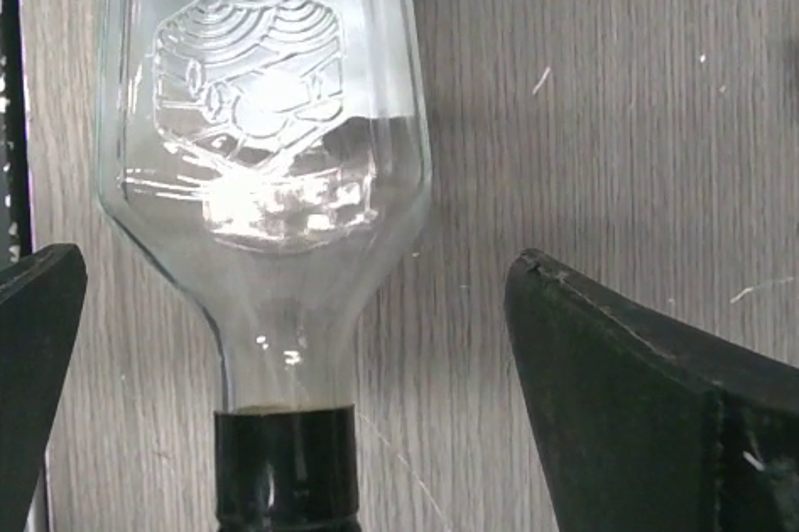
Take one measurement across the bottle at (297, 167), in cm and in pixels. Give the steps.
Real span ≈ 6.6 cm
Opposite edges: (97, 167), (429, 167)
Span in pixels = 429 - 97 = 332 px
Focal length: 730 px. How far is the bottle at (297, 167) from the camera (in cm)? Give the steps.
Depth = focal length · real span / span in pixels = 730 · 6.6 / 332 = 14.5 cm
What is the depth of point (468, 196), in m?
0.242
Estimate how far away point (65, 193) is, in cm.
25.5
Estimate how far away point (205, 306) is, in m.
0.142
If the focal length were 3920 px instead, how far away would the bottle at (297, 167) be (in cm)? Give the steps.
Depth = focal length · real span / span in pixels = 3920 · 6.6 / 332 = 77.9 cm
